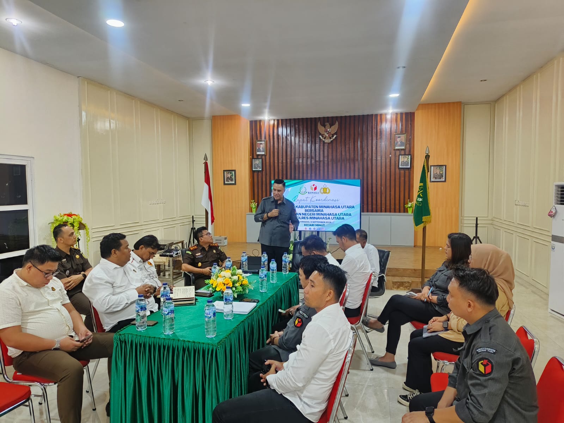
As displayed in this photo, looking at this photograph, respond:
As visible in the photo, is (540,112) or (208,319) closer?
(208,319)

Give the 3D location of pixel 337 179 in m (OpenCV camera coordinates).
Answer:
(1.26, -0.73, 8.20)

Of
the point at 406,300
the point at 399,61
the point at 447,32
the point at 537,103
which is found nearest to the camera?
the point at 406,300

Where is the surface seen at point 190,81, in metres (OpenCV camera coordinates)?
(-1.46, -2.07, 5.76)

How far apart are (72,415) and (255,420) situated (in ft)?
4.15

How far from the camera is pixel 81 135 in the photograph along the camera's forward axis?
5.81m

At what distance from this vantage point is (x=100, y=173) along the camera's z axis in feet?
20.4

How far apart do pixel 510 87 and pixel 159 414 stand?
301 inches

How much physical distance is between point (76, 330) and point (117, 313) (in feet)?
1.03

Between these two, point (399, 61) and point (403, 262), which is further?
point (403, 262)

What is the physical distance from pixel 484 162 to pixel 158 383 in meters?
8.16

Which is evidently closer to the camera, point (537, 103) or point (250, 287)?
point (250, 287)

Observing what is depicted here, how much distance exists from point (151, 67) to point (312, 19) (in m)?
2.91

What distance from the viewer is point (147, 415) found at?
85.8 inches

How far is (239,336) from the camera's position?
2.37 metres

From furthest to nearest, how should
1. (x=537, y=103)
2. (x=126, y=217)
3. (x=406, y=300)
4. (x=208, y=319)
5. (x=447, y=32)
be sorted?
(x=126, y=217) > (x=537, y=103) > (x=447, y=32) > (x=406, y=300) > (x=208, y=319)

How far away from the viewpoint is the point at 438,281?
3061 mm

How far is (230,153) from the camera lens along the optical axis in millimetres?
9227

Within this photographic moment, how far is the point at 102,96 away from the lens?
6258 mm

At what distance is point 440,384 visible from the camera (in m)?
2.17

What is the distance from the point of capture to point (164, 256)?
615 cm

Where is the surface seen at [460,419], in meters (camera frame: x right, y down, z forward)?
(0.77, 0.90, 1.56)

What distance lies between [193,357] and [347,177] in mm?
7240
